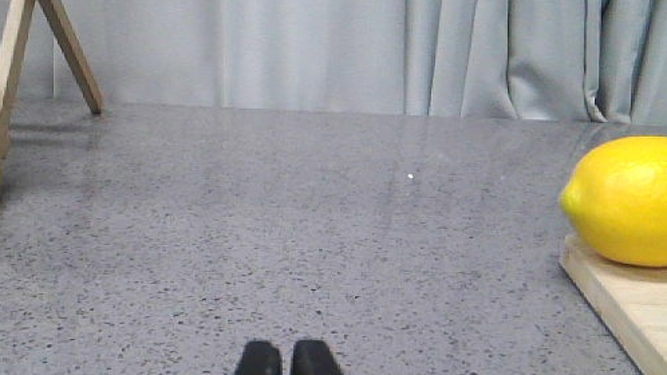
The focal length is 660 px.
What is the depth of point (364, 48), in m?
0.679
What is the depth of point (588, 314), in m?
0.327
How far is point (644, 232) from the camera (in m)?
0.306
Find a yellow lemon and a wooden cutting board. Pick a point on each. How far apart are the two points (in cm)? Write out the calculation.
Yellow lemon: at (639, 196), depth ≈ 30.4 cm
Wooden cutting board: at (656, 310), depth ≈ 29.7 cm
Gap across the image ≈ 5.1 cm
Depth gap = 30.4 − 29.7 = 0.7 cm
Total distance = √(gap across the image² + depth gap²) = √(5.1² + 0.7²) = 5.1 cm
